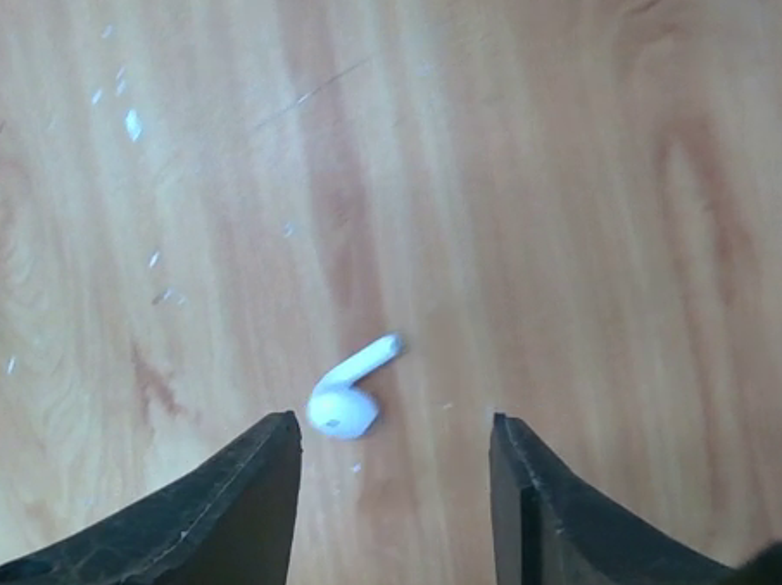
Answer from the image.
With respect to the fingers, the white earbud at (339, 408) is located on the left.
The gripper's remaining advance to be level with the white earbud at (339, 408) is 0.034 m.
